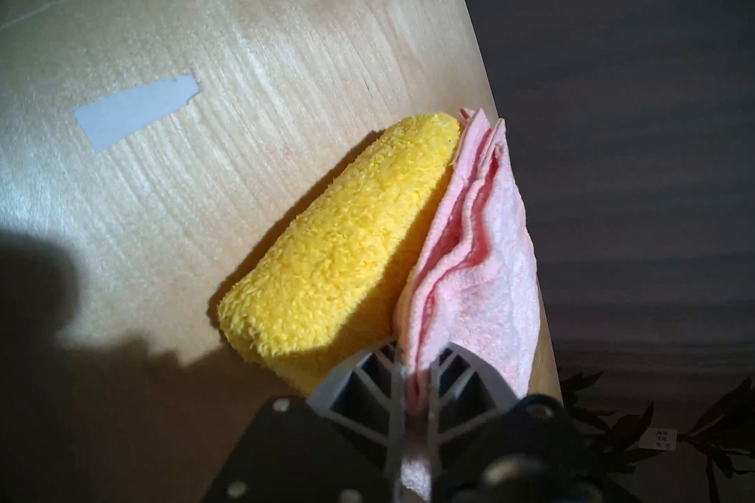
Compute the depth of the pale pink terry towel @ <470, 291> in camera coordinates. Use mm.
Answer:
Looks like 133 mm.
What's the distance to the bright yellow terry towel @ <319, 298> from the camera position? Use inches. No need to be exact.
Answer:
I'd say 4 in.
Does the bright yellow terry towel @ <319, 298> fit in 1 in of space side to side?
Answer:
nope
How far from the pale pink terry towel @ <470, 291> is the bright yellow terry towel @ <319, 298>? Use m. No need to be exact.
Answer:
My estimate is 0.06 m.
